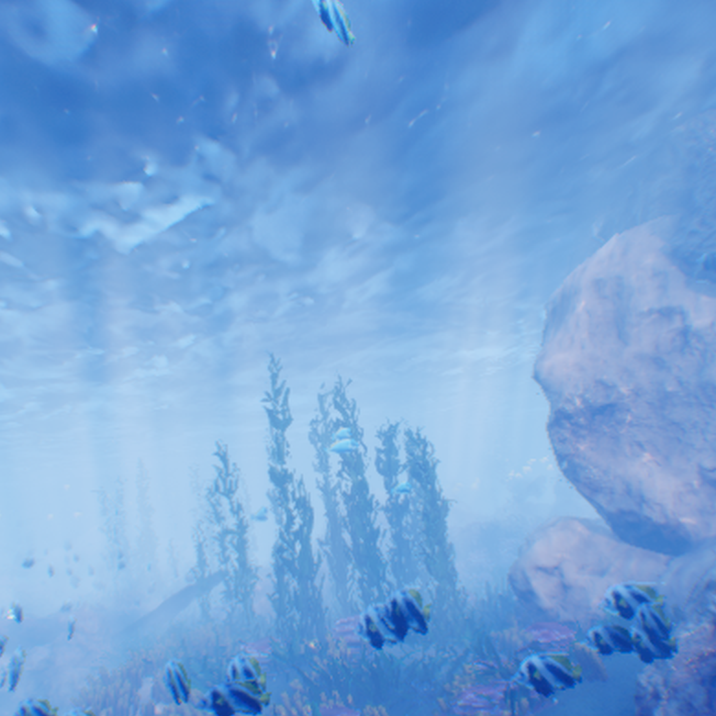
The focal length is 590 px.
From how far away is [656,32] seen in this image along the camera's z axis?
1254cm

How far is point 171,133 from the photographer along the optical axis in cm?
1300

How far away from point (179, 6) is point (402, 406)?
48.8 metres

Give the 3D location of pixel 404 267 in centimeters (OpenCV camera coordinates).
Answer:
(169, -322, 2233)

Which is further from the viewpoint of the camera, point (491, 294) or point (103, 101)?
point (491, 294)

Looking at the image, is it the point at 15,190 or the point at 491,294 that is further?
the point at 491,294

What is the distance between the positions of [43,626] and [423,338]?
22.6m

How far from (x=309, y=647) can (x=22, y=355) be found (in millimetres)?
19178

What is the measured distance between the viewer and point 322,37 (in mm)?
11225

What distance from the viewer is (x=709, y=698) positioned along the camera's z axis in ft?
23.2

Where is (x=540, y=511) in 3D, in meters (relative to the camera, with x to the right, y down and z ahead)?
(12.45, 10.64, 39.48)

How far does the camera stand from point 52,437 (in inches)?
1784

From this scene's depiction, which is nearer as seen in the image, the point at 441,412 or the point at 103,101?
the point at 103,101

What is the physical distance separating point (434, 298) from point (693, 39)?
14.4 meters

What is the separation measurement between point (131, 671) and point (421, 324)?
20.6 m

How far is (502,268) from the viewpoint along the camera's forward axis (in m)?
24.1

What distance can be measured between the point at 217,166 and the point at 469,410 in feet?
187

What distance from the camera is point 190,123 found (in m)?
12.8

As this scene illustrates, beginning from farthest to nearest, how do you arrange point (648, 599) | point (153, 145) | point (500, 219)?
point (500, 219)
point (153, 145)
point (648, 599)

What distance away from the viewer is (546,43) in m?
12.3

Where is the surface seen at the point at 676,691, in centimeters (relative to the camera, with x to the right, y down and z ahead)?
(419, 441, 735)

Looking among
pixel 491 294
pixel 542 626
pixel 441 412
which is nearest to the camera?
pixel 542 626

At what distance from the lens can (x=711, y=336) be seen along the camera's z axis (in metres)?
13.8
